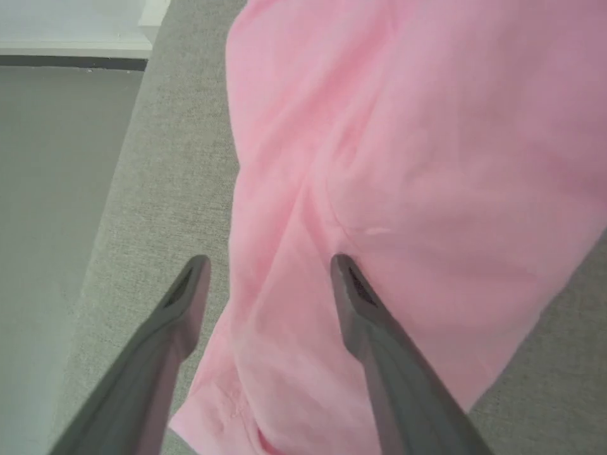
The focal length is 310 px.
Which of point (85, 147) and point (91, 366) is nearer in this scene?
point (91, 366)

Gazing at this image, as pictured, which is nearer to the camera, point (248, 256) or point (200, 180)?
point (248, 256)

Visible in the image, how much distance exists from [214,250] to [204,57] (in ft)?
0.407

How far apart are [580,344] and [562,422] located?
0.028 m

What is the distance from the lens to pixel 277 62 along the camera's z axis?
13.3cm

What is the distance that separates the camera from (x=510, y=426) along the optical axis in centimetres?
11.3

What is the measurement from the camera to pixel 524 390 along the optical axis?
0.114 metres

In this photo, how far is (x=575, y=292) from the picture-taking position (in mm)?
117

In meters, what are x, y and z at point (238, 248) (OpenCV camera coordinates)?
(-0.026, 0.008, 0.120)

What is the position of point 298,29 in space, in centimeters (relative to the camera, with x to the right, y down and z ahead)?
(-0.2, -8.6, 13.2)

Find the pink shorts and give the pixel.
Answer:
(416, 157)

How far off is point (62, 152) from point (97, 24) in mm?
292

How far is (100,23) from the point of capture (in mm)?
566

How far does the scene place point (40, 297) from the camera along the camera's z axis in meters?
0.610

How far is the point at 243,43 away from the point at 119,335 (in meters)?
0.164

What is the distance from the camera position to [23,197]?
667mm

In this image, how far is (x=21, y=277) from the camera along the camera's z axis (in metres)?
0.628

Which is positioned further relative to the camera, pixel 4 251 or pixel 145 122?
pixel 4 251
